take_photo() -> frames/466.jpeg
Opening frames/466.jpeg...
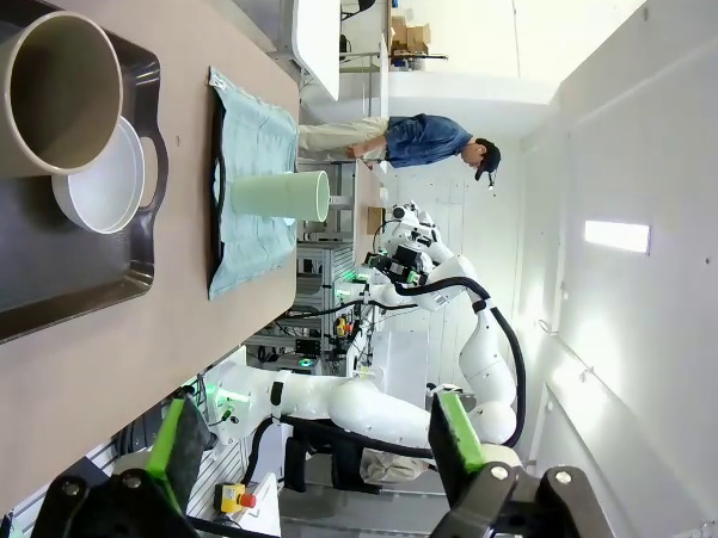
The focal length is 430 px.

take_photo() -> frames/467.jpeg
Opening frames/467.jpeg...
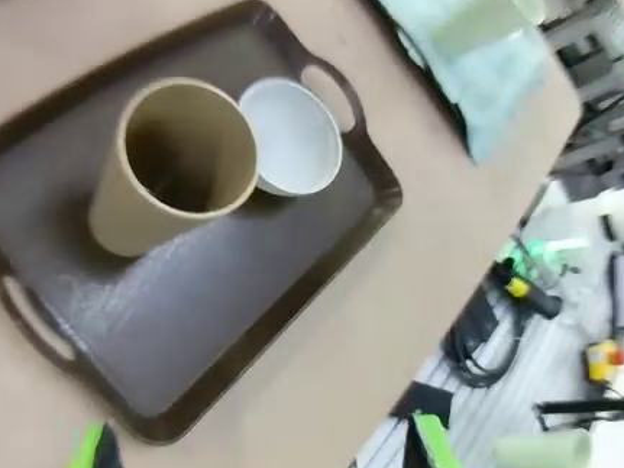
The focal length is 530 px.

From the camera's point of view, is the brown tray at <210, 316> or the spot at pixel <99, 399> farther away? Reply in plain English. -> The brown tray at <210, 316>, by depth.
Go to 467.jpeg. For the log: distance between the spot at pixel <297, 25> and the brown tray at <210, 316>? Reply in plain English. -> Around 0.36 metres.
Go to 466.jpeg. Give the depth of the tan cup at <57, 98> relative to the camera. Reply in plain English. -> Estimated at 0.21 metres.
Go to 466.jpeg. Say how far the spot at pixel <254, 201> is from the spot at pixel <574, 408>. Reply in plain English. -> Best guess: 3.39 metres.
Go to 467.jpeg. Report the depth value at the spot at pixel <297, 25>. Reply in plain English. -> It's roughly 0.60 metres from the lens.
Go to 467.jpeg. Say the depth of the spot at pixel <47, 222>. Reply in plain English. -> The depth is 0.39 metres.
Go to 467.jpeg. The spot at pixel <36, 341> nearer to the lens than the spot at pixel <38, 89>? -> Yep
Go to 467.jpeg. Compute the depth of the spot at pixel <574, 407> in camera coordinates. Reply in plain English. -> 0.74 metres, roughly.
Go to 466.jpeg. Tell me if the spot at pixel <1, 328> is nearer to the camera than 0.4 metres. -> Yep
